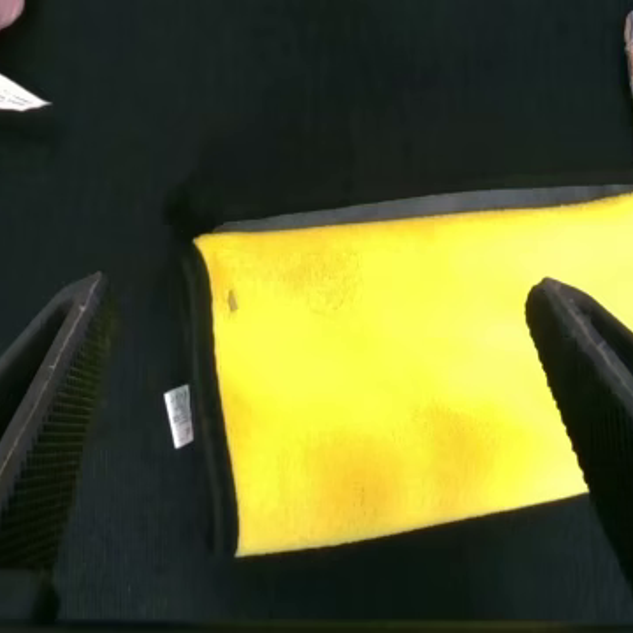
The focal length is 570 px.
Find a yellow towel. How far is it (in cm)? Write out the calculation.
Pixel: (394, 431)
Opposite edges: (501, 212), (540, 501)
Span in pixels = sqrt((540 - 501)^2 + (501 - 212)^2) = 292 px
Actual span ≈ 13.2 cm
Depth = focal length * actual span / span in pixels = 570 * 13.2 / 292 = 25.8 cm
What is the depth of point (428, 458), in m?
0.247
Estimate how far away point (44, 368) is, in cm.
9.3
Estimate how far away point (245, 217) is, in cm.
27.0
